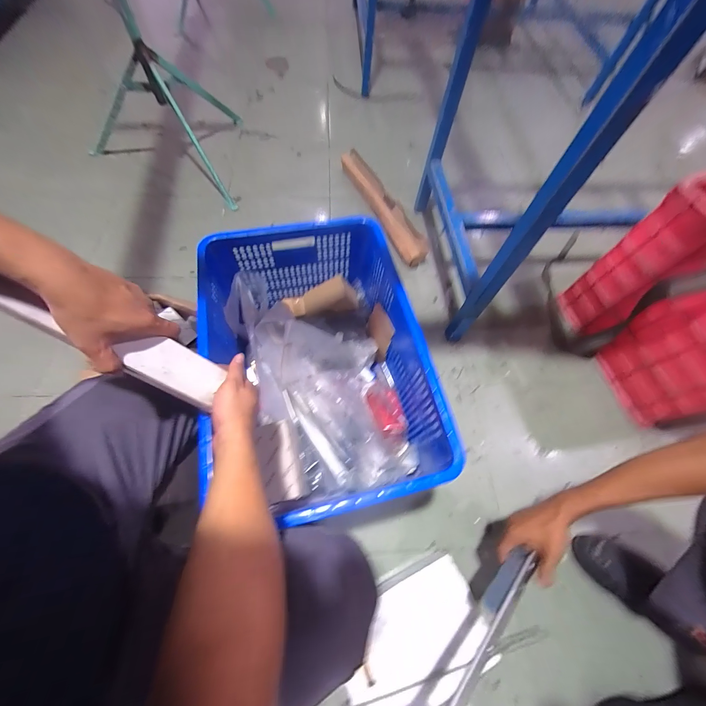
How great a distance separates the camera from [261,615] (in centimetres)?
24.4

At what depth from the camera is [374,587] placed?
1.076ft

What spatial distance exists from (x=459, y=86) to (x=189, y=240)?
125.2cm

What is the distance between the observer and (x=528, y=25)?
1.844m

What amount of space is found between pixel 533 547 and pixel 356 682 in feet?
1.482

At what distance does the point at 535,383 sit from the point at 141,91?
1841 mm

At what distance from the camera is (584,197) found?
128.8 centimetres

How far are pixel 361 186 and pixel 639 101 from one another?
39.59 inches

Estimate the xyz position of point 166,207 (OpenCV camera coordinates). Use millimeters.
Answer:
(-847, -662, 1353)

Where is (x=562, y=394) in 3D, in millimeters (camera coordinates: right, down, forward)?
(658, 132, 936)

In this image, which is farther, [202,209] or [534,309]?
[202,209]

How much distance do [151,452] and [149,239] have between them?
1435mm

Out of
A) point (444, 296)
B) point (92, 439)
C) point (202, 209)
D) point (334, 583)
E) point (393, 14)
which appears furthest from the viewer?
point (393, 14)

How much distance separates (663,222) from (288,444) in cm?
100.6

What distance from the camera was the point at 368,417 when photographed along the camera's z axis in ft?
2.097

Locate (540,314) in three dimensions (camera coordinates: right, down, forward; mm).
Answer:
(668, -136, 1056)

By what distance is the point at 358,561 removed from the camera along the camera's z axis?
0.321 m

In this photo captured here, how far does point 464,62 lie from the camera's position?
0.764 meters

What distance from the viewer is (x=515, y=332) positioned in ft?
3.290

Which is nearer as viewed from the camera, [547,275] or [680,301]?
[680,301]

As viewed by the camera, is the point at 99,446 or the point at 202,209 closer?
the point at 99,446

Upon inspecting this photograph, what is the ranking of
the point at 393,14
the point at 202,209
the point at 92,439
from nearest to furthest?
the point at 92,439 < the point at 202,209 < the point at 393,14

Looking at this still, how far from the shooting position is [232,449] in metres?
0.363
